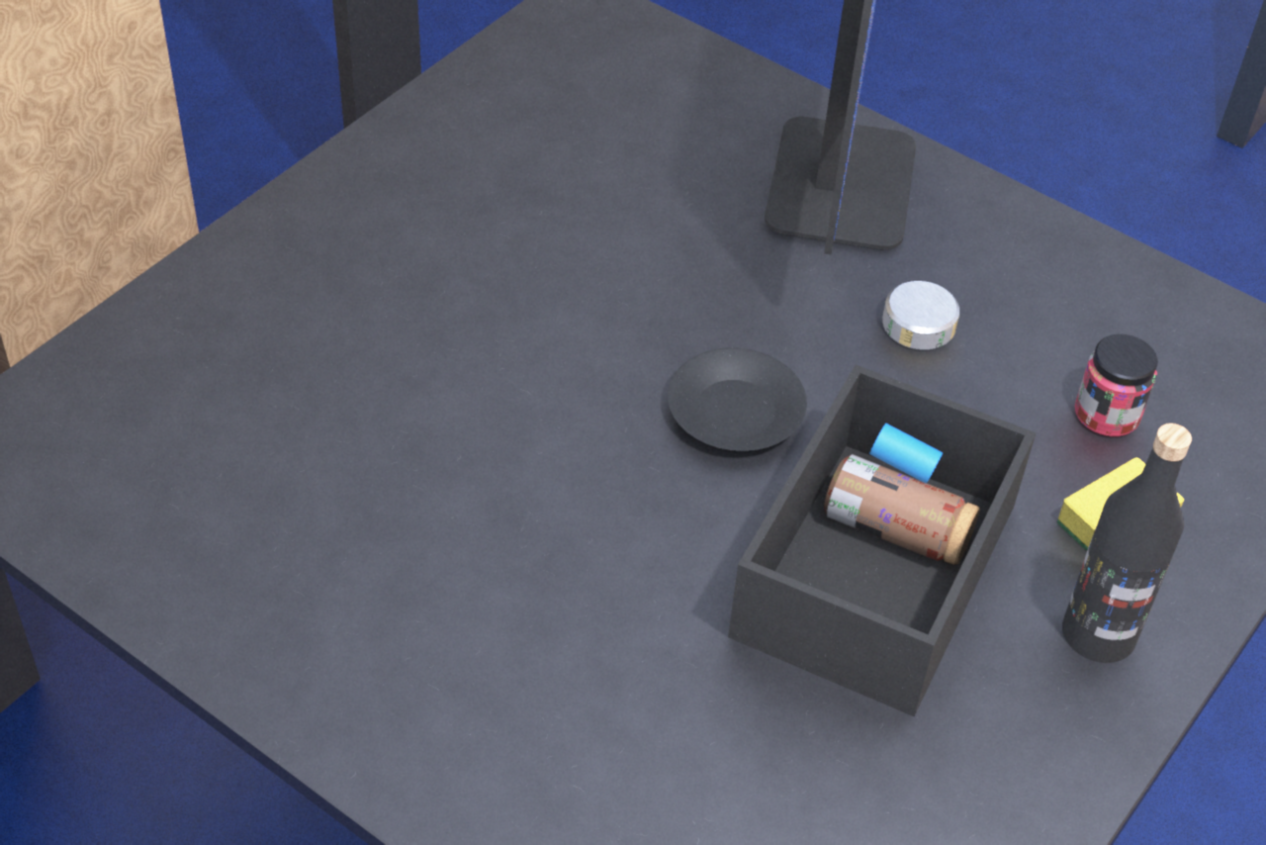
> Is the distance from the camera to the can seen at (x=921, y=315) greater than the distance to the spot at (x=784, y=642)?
Yes
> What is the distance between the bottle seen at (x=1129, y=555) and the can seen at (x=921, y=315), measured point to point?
Approx. 1.6 ft
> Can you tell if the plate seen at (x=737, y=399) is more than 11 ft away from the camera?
No
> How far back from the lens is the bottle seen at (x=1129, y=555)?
Approx. 5.9 ft
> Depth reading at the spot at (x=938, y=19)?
Approx. 12.6 ft
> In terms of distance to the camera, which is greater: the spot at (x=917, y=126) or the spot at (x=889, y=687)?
The spot at (x=917, y=126)
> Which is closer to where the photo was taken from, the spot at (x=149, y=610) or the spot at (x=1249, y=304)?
The spot at (x=149, y=610)
